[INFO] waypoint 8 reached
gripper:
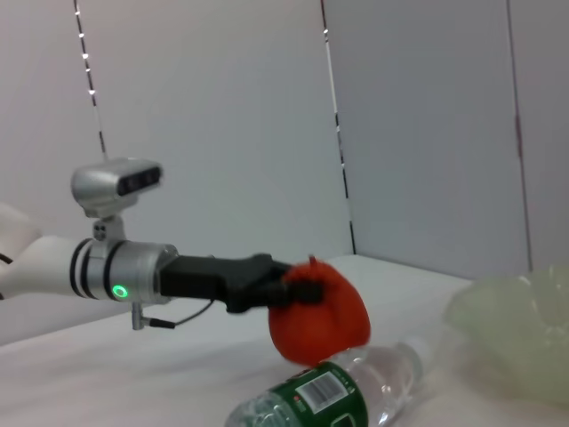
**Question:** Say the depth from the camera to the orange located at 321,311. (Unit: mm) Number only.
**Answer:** 484

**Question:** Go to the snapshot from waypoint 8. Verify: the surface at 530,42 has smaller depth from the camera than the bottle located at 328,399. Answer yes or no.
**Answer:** no

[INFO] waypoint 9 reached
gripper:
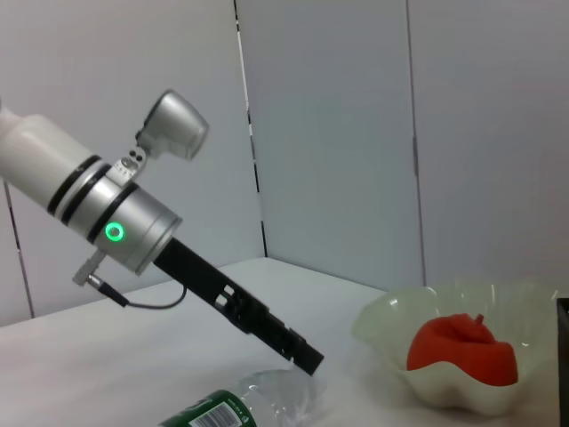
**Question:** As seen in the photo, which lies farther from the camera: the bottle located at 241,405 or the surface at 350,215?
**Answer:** surface at 350,215

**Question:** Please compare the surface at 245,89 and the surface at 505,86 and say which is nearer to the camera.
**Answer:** surface at 505,86

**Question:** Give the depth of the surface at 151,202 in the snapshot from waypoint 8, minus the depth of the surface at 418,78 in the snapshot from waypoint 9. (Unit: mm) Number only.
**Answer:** 229

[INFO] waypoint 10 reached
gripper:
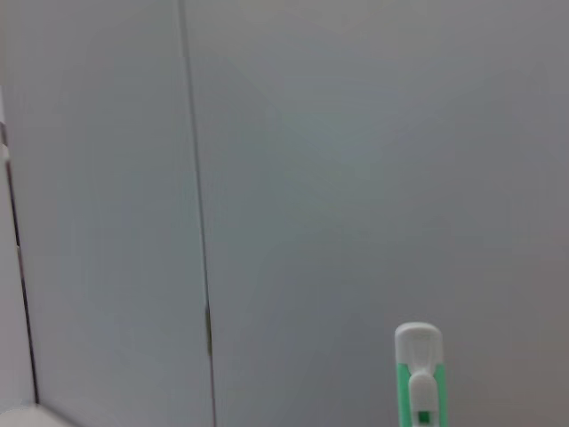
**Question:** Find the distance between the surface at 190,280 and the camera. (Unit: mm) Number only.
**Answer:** 514

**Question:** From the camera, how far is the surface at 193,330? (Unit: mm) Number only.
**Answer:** 523

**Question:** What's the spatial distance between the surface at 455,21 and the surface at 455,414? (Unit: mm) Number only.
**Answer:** 245

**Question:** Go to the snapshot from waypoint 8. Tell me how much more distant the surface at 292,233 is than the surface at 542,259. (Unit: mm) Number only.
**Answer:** 328

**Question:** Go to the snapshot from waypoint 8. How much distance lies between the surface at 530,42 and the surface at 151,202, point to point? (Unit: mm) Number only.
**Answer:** 572

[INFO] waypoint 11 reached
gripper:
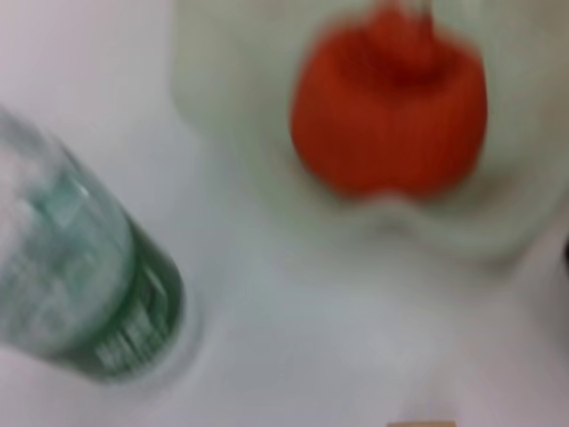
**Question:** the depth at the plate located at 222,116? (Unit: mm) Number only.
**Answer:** 242

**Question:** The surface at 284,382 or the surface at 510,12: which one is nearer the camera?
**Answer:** surface at 284,382

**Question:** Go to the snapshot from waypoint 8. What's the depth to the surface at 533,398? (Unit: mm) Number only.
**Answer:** 416

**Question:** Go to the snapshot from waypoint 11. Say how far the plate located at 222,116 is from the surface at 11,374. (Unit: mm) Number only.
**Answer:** 157

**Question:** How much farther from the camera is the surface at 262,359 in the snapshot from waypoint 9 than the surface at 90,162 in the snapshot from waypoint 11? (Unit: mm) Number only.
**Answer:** 279

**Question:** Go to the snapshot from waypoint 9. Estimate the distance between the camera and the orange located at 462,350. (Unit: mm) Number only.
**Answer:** 430

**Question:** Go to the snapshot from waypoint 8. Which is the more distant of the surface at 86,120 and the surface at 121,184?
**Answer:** surface at 86,120

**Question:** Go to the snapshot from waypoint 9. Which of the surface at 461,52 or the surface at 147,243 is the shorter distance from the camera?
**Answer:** surface at 147,243

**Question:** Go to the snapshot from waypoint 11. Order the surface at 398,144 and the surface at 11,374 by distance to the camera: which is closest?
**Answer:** surface at 398,144

